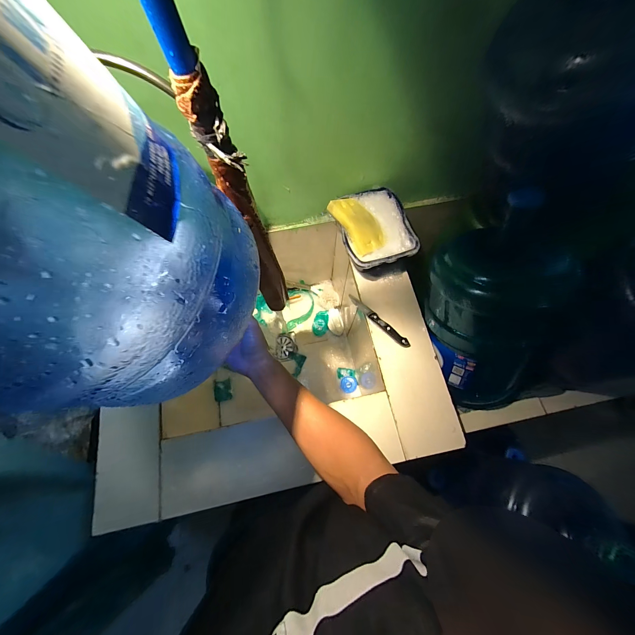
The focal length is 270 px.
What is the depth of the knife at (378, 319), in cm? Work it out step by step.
Edge pixels: (349, 297), (409, 347)
Actual size parallel to the image plane ≈ 18.6 cm
Size in the image = sqrt((409 - 349)^2 + (347 - 297)^2) = 78 px
Depth = focal length * actual size / size in the image = 270 * 18.6 / 78 = 64.4 cm
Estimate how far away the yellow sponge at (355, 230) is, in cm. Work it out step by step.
Edge pixels: (340, 198), (374, 252)
Actual size parallel to the image plane ≈ 14.7 cm
Size in the image = sqrt((374 - 340)^2 + (252 - 198)^2) = 64 px
Depth = focal length * actual size / size in the image = 270 * 14.7 / 64 = 62.0 cm
